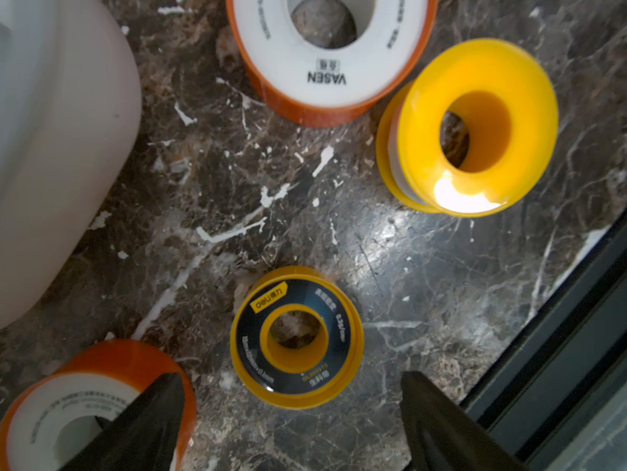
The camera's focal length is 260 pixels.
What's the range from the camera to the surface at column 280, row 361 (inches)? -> 4.6 in.
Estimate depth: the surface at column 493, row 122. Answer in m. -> 0.108 m.
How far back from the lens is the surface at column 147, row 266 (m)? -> 0.117 m.
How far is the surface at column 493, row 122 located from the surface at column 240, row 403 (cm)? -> 16.2 cm.
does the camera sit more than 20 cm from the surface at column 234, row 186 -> No.
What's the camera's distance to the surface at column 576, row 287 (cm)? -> 14.2 cm.
